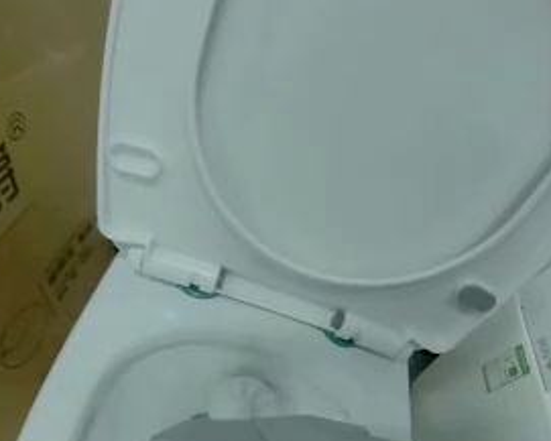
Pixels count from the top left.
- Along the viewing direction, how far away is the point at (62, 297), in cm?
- 49.6 centimetres
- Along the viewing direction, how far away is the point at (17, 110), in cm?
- 30.4 centimetres
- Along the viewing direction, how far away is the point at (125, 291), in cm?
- 27.4 centimetres
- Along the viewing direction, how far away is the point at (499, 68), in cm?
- 17.2 centimetres
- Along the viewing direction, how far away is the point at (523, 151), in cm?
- 19.0 centimetres
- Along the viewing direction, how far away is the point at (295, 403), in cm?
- 32.1 centimetres
